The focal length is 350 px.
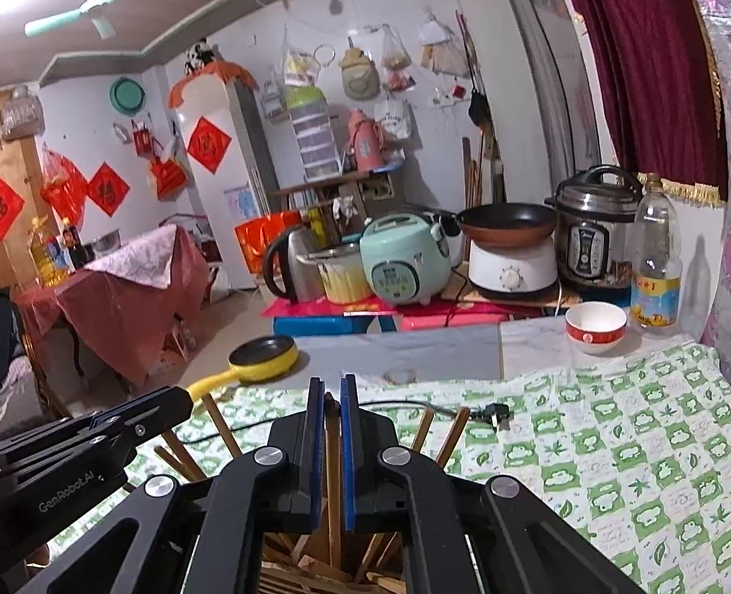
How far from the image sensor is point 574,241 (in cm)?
68.0

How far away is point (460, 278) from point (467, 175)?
1.503 m

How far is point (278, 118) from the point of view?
2261 millimetres

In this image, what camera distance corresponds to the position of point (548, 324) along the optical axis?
0.649 meters

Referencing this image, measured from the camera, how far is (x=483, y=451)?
0.384 m

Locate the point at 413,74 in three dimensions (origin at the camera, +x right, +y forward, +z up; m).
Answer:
(0.339, 1.923, 1.432)

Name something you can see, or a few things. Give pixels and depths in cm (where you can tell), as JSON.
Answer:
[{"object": "red-and-white bowl", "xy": [596, 328], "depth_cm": 50.7}, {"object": "oil bottle", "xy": [655, 265]}]

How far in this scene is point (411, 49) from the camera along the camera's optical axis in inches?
72.29

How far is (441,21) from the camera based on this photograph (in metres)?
1.679

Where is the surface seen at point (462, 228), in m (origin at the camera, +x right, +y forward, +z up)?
(0.221, 0.759, 0.153)

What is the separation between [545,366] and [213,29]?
3040mm

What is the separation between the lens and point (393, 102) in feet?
6.593

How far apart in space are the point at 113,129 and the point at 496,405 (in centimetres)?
307.5

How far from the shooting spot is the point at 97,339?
1203mm

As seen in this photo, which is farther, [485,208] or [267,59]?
[267,59]

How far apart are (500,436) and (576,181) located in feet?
2.155

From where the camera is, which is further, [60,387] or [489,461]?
[60,387]

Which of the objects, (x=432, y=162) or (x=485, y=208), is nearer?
(x=485, y=208)
